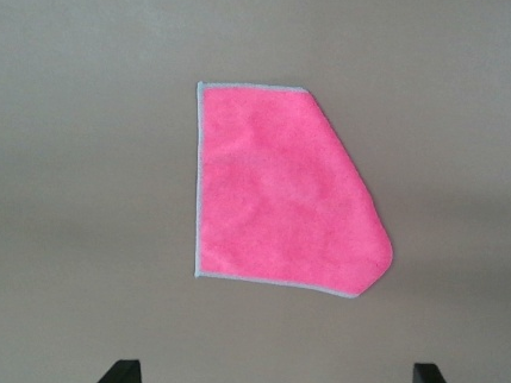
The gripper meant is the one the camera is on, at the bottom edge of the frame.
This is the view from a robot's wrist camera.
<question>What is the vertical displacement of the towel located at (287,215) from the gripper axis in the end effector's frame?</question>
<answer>Up: 0.3 centimetres</answer>
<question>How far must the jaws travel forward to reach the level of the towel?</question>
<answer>38.3 centimetres</answer>
